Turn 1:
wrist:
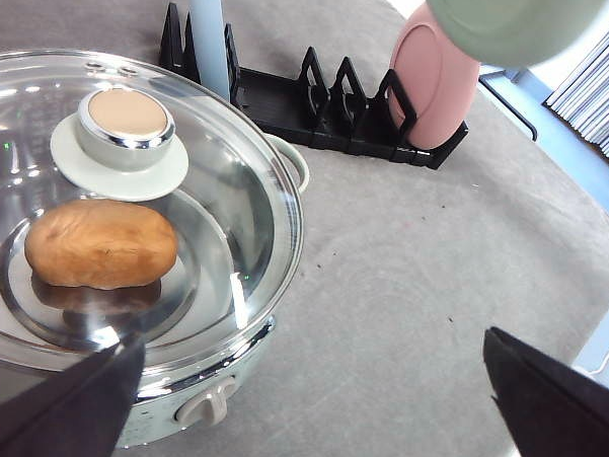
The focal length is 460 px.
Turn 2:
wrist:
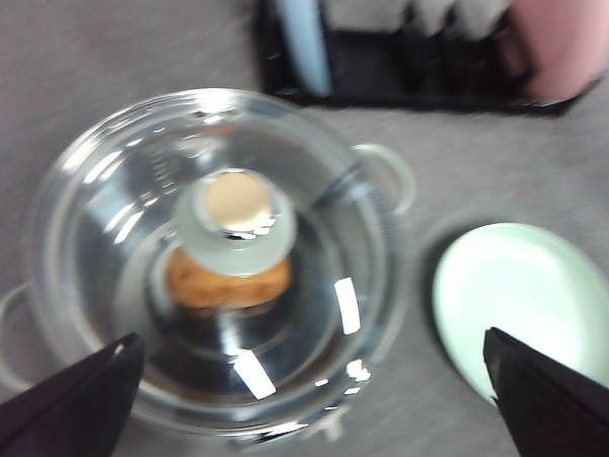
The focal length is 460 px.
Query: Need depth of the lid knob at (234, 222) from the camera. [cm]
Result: 25.6 cm
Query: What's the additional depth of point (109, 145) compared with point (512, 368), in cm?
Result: 22.0 cm
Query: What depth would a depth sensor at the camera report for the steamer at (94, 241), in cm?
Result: 32.8 cm
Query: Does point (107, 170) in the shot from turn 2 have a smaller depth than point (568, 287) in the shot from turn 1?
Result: yes
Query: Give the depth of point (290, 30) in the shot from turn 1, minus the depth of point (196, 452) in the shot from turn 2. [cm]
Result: 40.5 cm
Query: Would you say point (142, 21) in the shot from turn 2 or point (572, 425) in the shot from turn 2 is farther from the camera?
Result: point (142, 21) in the shot from turn 2
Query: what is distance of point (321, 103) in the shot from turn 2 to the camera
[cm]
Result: 54.5 cm
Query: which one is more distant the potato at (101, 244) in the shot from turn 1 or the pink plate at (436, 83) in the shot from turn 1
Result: the pink plate
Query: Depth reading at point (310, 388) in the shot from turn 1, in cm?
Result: 40.2 cm
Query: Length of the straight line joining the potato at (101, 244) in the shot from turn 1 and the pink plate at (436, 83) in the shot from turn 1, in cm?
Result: 44.5 cm
